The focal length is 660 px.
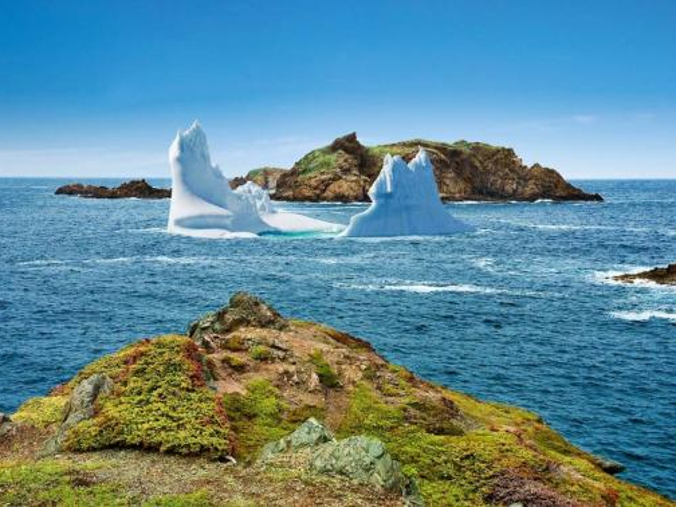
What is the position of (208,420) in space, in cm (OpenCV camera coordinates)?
(-316, 407, 1597)

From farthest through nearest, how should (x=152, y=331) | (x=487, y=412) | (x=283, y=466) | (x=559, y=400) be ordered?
1. (x=152, y=331)
2. (x=559, y=400)
3. (x=487, y=412)
4. (x=283, y=466)

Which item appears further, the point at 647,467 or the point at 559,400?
the point at 559,400

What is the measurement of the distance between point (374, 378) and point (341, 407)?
1761 mm

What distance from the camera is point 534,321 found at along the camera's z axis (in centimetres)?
4574

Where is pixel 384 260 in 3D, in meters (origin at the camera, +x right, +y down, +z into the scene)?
(4.99, 0.81, 71.98)

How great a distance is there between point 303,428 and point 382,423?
12.3ft

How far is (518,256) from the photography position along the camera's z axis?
77009mm

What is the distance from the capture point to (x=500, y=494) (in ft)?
48.1

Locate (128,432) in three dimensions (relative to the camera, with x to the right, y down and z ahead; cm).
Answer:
(-489, 418, 1519)

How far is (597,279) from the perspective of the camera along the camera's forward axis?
61820mm

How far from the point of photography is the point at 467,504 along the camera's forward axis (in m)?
14.3

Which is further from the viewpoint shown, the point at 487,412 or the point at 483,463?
the point at 487,412

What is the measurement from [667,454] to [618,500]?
39.5 feet

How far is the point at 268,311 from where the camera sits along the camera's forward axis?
24.1 m

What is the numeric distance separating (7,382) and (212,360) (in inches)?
714

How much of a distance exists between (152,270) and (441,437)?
51.7 m

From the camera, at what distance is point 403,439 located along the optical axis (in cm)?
1708

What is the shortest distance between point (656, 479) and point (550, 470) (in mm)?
10792

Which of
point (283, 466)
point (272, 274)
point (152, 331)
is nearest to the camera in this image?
point (283, 466)

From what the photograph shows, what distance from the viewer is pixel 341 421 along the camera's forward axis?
18115mm

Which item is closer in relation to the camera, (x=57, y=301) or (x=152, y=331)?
(x=152, y=331)

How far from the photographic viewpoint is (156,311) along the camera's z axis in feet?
155
